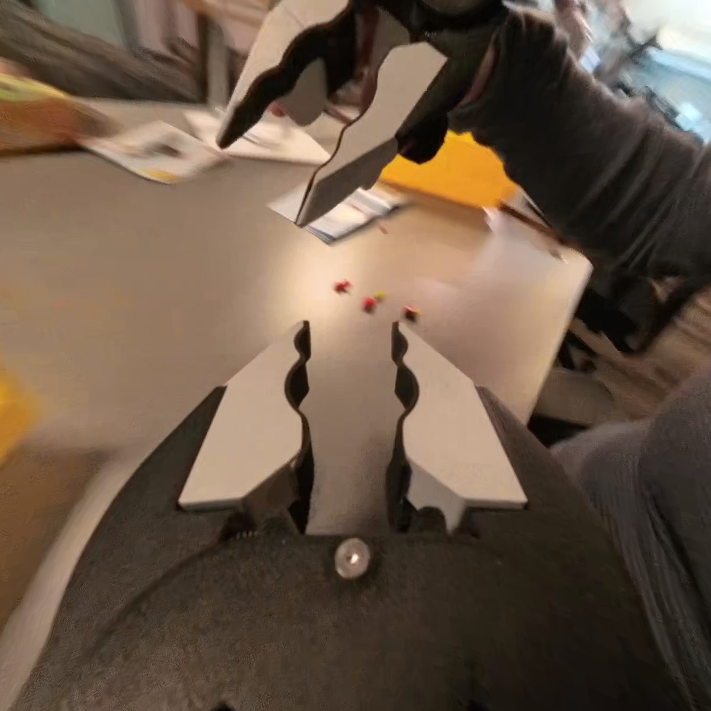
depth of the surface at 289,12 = 14.4 cm
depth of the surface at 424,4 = 13.6 cm
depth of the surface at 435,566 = 4.9 cm
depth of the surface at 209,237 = 32.4 cm
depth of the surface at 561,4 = 213.3 cm
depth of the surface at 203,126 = 50.7 cm
